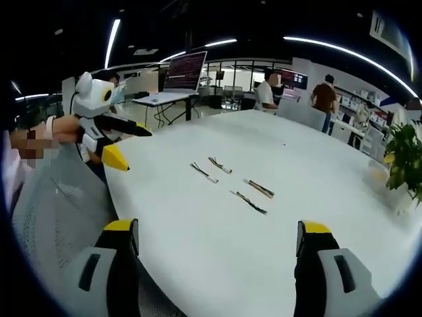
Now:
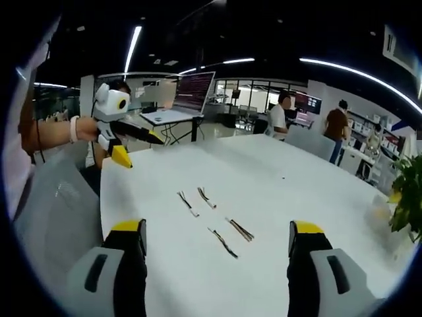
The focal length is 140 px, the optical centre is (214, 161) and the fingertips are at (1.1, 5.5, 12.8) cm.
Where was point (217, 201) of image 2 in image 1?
[231, 167]
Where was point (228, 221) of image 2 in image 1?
[246, 182]
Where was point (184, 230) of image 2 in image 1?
[207, 196]
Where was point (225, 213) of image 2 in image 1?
[242, 176]
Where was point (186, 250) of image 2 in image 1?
[215, 215]
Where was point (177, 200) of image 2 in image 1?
[192, 171]
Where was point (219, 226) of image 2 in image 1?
[239, 187]
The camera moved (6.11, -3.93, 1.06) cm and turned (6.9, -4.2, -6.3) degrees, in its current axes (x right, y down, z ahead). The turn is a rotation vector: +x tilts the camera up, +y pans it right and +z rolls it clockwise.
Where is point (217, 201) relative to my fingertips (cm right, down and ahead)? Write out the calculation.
In image 1: (231, 167)
Lens distortion: small
Without the rotation = (231, 167) rotated by (-6.9, 4.2, 6.3) degrees = (240, 187)
Parallax in x = 240 - 217 = 23 px
Pixels from centre = 240 - 214 = 26 px
Depth = (focal length × move right - pixels from centre × move ahead) / parallax = (140 × 6.11 - 26 × 1.06) / 23 = (855.4 - 27.56) / 23 = 827.84 / 23 = 36.0 cm
Right of the camera ≈ 0.8 cm
Down from the camera ≈ 10.6 cm
From the fingertips = (right, down, depth) - fingertips = (0.8, 10.6, 36.0) - (1.1, 5.5, 12.8) = (-0.3, 5.1, 23.2) cm
Between the fingers? no
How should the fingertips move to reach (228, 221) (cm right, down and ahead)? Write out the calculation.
In image 1: (246, 182)
Lens distortion: small
Without the rotation = (246, 182) rotated by (-6.9, 4.2, 6.3) degrees = (254, 204)
Parallax in x = 254 - 228 = 26 px
Pixels from centre = 254 - 214 = 40 px
Depth = (focal length × move right - pixels from centre × move ahead) / parallax = (140 × 6.11 - 40 × 1.06) / 26 = (855.4 - 42.4) / 26 = 813 / 26 = 31.3 cm
Right of the camera ≈ 3.2 cm
Down from the camera ≈ 14.3 cm
From the fingertips = (right, down, depth) - fingertips = (3.2, 14.3, 31.3) - (1.1, 5.5, 12.8) = (2.1, 8.8, 18.5) cm
Between the fingers? no
